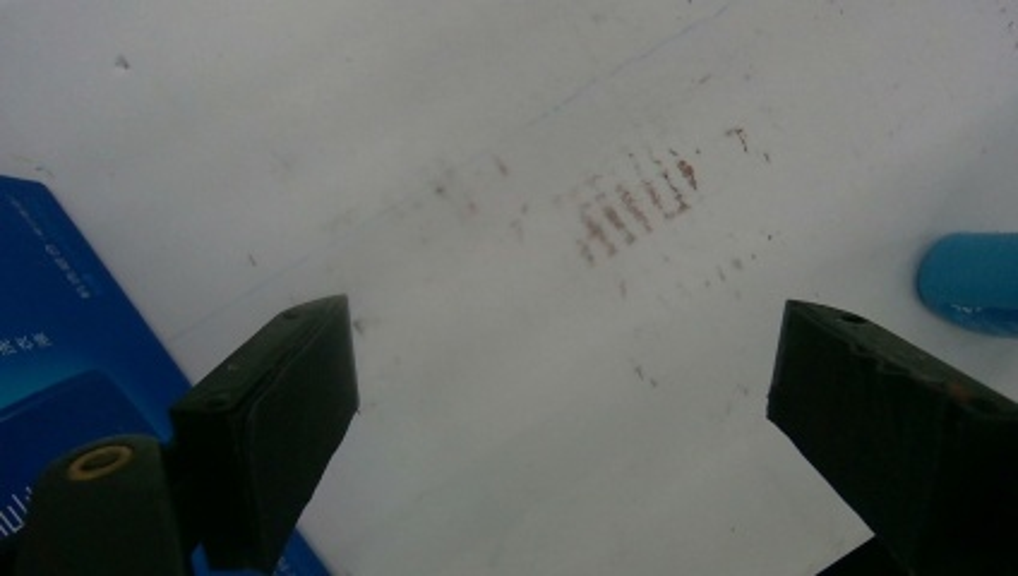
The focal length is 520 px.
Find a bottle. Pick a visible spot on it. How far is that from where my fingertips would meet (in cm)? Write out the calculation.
Where the fingertips would meet: pixel (553, 323), depth ≈ 11.4 cm
Bottle: pixel (973, 282), depth ≈ 25.3 cm
Ahead = object depth - fingertip depth = 25.3 - 11.4 = 13.9 cm
Right of the fingertips ≈ 21.8 cm
Down from the fingertips ≈ -1.1 cm
Distance = √(ahead² + right² + down²) = √(13.9² + 21.8² + (-1.1)²) = 25.9 cm
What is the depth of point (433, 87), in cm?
24.6
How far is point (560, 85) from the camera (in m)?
0.253
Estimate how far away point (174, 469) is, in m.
0.064
